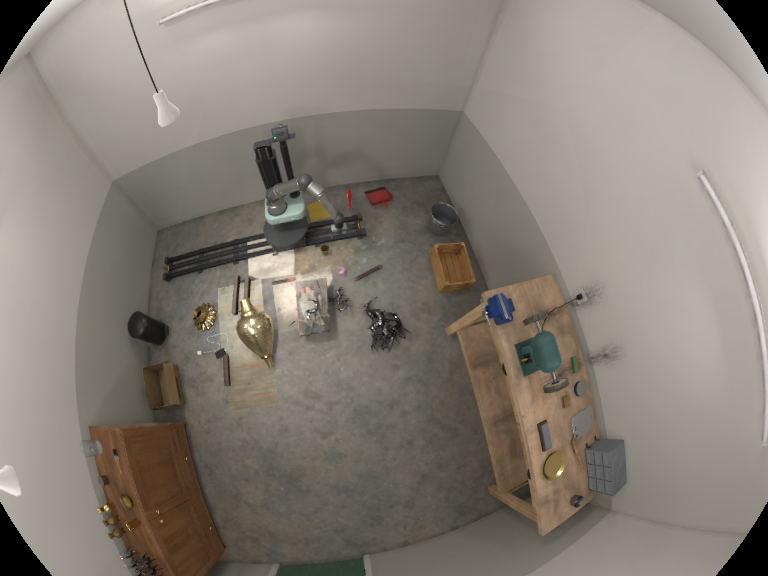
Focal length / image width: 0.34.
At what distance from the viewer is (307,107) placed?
1730mm

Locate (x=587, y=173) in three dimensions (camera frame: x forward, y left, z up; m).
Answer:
(1.103, -1.167, 0.657)

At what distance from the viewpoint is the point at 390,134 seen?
7.323 ft

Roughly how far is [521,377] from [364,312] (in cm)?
130.4

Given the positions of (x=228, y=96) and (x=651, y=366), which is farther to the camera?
(x=228, y=96)

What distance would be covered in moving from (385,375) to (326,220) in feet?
5.091

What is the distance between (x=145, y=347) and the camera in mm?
1819

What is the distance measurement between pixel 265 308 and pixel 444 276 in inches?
65.48

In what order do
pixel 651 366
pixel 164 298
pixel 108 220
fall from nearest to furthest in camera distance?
pixel 651 366 < pixel 108 220 < pixel 164 298

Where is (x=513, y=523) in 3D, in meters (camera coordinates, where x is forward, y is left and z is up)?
(1.391, -1.079, -1.962)

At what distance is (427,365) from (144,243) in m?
3.194

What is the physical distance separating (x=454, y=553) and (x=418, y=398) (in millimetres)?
1414

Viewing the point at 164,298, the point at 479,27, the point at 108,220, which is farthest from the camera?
the point at 164,298

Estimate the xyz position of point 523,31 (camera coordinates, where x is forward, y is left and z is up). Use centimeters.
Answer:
(101.7, -96.0, 176.6)

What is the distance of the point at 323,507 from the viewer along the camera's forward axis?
160.5 cm

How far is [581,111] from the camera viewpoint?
96.7 cm

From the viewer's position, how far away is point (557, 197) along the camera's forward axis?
4.567 feet

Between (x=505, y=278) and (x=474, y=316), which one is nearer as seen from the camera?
(x=474, y=316)

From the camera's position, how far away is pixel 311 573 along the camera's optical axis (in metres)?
1.196

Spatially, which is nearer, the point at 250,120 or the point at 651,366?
the point at 651,366

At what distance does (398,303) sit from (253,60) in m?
2.292

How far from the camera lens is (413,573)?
3.664 feet

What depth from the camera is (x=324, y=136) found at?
6.784 ft
